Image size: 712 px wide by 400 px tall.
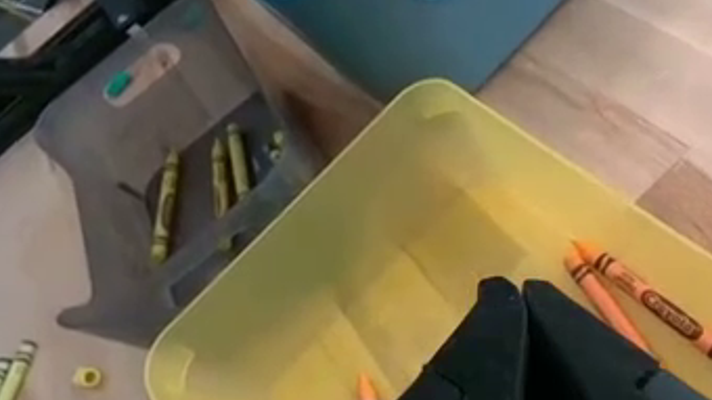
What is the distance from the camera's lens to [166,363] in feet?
1.021

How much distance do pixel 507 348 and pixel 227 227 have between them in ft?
0.819

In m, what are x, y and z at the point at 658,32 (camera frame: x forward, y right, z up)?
(0.336, 0.158, 0.088)

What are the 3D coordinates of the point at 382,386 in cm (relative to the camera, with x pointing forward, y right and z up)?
(31.7, 1.3, -8.6)

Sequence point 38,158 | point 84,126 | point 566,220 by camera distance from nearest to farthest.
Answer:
point 566,220 → point 84,126 → point 38,158

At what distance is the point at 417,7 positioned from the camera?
0.309m

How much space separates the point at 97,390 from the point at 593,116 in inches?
12.69

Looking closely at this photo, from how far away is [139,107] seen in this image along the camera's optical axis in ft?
1.597

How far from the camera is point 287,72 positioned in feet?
1.618

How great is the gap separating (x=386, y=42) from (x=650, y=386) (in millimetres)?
277

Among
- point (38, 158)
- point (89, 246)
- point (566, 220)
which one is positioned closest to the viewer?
point (566, 220)

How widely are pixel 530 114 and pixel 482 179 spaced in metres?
0.049

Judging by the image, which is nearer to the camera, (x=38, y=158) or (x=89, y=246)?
(x=89, y=246)

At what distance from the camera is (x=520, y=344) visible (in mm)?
78

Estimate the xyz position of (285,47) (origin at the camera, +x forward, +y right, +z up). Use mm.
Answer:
(511, -49, 112)

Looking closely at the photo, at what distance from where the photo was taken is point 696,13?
32.9cm

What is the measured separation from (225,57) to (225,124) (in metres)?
0.046

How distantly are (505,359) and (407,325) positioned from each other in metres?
0.256

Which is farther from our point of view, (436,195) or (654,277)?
(436,195)

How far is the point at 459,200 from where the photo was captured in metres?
0.344

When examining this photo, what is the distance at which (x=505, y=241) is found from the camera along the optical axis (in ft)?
1.048

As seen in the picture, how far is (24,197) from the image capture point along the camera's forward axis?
59.2 centimetres

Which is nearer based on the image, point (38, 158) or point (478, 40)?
point (478, 40)
